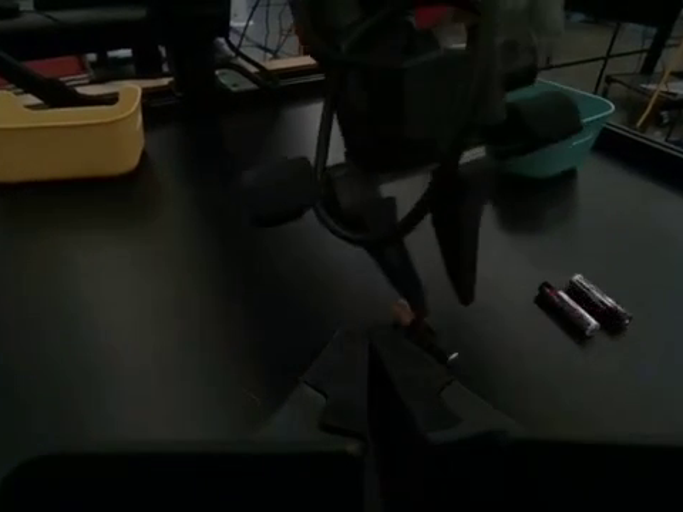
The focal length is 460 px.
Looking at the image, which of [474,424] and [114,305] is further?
[114,305]

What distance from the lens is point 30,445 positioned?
0.215 metres

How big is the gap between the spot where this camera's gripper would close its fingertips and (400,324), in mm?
184

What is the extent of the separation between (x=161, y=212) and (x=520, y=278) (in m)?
0.286

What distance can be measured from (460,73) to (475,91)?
0.035 feet

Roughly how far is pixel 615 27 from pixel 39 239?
4595mm

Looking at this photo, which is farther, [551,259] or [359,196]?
[551,259]

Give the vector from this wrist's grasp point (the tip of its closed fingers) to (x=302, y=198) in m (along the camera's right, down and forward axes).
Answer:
(-0.023, -0.047, 0.117)

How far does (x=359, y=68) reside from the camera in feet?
0.765

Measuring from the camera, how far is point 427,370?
7.8cm

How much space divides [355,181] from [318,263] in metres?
0.108

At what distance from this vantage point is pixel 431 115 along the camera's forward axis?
203 millimetres

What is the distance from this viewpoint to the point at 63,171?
0.405m

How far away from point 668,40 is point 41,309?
4156mm

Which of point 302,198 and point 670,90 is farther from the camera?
point 670,90

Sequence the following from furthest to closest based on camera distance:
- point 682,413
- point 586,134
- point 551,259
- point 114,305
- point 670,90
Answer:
point 670,90
point 586,134
point 551,259
point 114,305
point 682,413

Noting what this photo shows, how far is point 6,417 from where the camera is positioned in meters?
0.226

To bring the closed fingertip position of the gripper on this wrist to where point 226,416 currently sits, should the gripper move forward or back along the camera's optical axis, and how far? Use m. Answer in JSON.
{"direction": "forward", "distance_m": 0.124}

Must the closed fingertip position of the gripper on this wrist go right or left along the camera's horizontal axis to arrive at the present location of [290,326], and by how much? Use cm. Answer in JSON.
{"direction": "left", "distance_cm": 3.6}

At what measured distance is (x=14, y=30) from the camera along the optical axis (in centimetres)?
69.1

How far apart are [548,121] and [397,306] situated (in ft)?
0.446

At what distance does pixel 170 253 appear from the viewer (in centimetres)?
33.9

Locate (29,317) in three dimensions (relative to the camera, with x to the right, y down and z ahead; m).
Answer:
(-0.198, 0.039, 0.281)

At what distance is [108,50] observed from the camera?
0.783 meters

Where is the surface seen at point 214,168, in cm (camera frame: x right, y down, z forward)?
(-12.5, -8.6, 45.0)

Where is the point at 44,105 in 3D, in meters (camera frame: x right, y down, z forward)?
(-0.339, -0.171, 0.508)

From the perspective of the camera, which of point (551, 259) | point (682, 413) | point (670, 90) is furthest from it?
point (670, 90)
